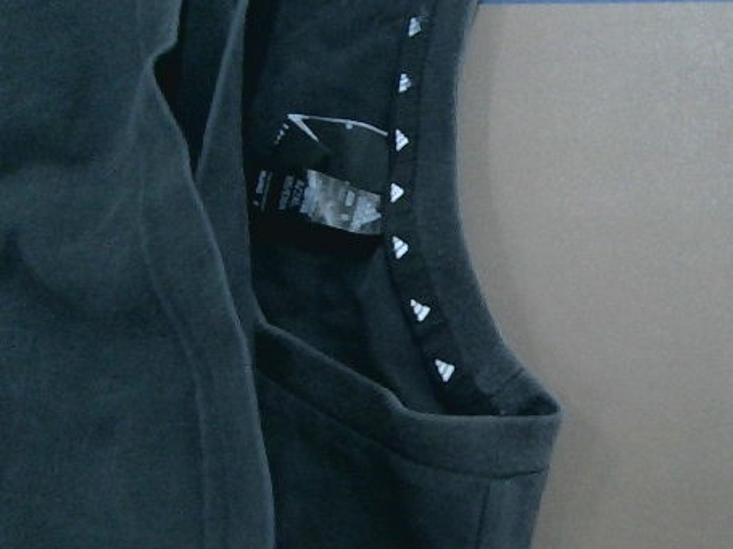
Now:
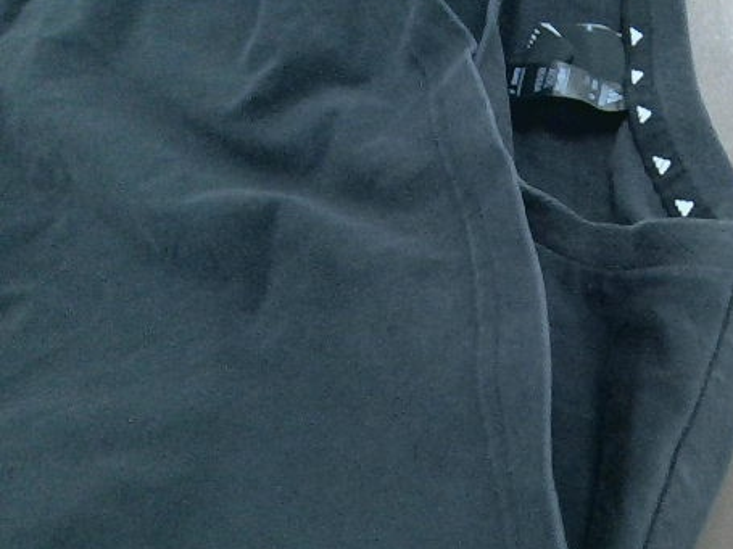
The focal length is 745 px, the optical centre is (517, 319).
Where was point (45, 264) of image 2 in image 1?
out of view
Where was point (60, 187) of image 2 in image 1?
out of view
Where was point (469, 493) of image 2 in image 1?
out of view
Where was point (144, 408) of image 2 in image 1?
out of view
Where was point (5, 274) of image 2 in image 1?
out of view
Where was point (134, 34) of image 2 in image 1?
out of view
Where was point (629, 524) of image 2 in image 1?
out of view
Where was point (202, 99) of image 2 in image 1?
out of view
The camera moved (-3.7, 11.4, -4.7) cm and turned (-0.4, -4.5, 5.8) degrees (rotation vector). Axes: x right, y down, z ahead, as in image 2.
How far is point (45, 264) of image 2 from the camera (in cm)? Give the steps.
Match in image 1: out of view, so can't triangulate
Depth by eye ≈ 27.0 cm
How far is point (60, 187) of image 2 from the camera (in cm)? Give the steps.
Match in image 1: out of view, so can't triangulate
Depth by eye ≈ 27.5 cm
